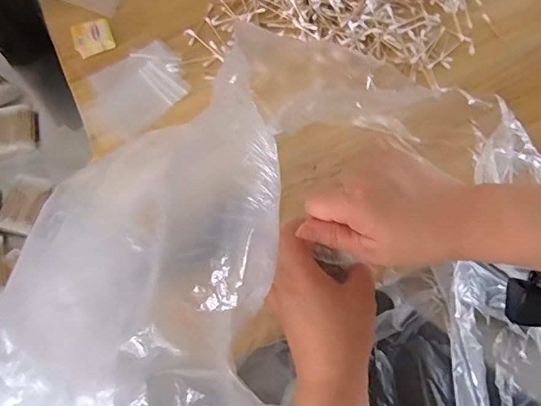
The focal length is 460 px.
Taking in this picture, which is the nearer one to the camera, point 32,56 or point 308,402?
point 308,402

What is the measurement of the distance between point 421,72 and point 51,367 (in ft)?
1.66

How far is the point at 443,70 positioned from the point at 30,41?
1.767 feet

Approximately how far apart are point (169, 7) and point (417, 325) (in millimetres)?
503

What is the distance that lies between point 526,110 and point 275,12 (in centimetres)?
33.0

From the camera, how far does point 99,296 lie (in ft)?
0.84

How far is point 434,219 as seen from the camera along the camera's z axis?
309 millimetres

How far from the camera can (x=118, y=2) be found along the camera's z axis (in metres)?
0.63

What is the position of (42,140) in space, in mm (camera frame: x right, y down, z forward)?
(-299, -83, 606)

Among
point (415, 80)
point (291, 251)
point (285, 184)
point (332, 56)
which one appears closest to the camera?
point (291, 251)

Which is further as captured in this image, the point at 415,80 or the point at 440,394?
the point at 415,80

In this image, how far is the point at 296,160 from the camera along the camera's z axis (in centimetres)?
52.7

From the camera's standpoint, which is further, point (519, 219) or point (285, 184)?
point (285, 184)

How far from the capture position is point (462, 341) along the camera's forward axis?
369 millimetres

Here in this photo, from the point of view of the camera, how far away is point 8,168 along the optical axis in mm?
579

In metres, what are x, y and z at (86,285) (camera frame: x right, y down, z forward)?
(-0.104, 0.047, 0.262)

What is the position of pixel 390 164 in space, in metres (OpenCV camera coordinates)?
(0.088, -0.029, 0.339)

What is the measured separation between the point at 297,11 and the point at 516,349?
1.471ft

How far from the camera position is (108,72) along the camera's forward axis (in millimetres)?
575

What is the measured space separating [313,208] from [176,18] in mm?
396

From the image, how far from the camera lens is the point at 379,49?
22.87 inches

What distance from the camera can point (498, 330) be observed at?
391 millimetres

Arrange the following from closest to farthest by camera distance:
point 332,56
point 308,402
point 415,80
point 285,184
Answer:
1. point 308,402
2. point 332,56
3. point 285,184
4. point 415,80
